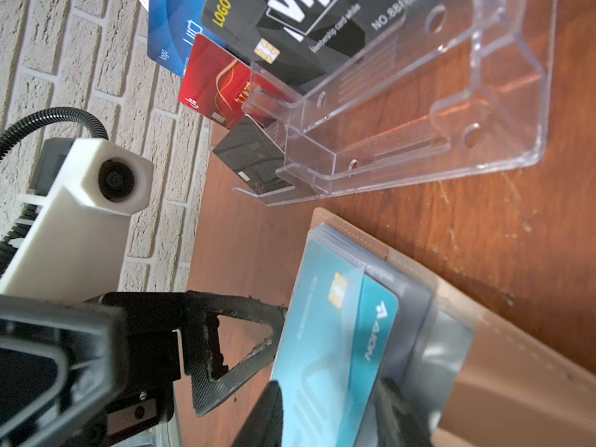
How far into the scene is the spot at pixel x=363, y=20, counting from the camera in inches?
3.8 inches
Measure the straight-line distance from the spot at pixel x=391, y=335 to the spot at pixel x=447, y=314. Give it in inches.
0.7 inches
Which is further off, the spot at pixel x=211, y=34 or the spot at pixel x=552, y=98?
the spot at pixel x=211, y=34
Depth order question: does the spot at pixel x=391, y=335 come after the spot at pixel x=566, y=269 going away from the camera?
yes
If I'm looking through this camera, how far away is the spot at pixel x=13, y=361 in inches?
3.3 inches
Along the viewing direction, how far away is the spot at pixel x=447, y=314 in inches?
3.4 inches
